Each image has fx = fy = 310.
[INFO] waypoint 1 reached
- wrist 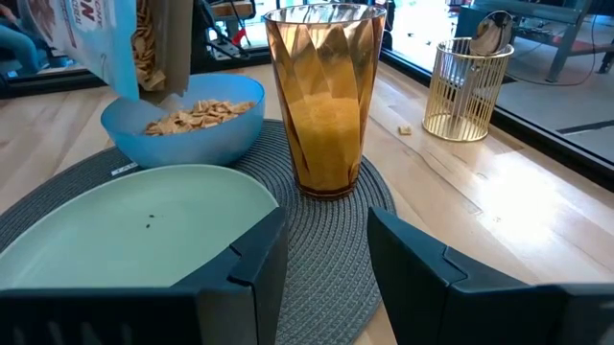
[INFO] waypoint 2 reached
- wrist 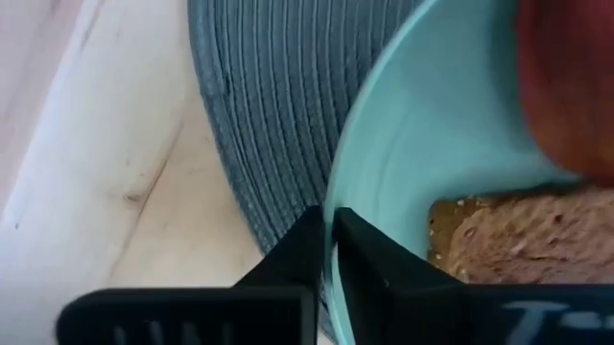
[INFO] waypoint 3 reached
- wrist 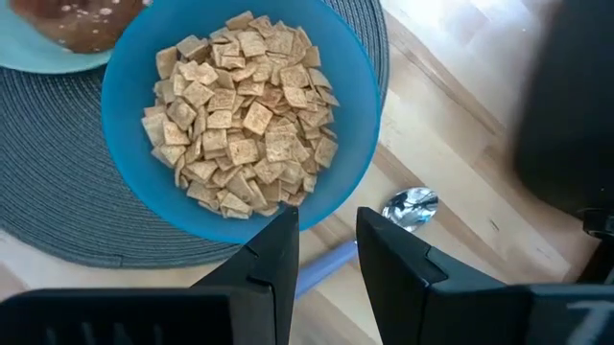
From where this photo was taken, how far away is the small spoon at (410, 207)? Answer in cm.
26.8
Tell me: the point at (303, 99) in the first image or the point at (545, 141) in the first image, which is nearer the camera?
point at (303, 99) in the first image
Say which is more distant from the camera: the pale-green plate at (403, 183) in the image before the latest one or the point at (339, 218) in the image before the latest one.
pale-green plate at (403, 183) in the image before the latest one
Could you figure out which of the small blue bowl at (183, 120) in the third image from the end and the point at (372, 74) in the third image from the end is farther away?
small blue bowl at (183, 120) in the third image from the end
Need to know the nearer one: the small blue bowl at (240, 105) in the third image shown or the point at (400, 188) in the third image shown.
small blue bowl at (240, 105) in the third image shown
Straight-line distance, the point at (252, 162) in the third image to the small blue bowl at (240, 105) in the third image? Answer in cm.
4.4
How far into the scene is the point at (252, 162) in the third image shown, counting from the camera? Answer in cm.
22.8
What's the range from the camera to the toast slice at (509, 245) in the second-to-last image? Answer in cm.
12.4
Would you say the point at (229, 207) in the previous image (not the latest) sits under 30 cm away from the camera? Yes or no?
yes
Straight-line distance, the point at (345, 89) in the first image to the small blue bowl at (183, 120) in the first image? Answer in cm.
22.4
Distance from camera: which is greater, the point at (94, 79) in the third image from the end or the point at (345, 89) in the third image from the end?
point at (94, 79) in the third image from the end
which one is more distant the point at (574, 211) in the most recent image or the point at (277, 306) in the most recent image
point at (574, 211) in the most recent image
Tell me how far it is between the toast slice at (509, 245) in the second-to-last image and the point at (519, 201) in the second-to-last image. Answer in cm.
1.8
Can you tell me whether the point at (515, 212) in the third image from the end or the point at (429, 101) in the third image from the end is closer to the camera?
point at (515, 212) in the third image from the end
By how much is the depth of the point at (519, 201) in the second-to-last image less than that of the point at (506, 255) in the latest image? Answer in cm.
16.9
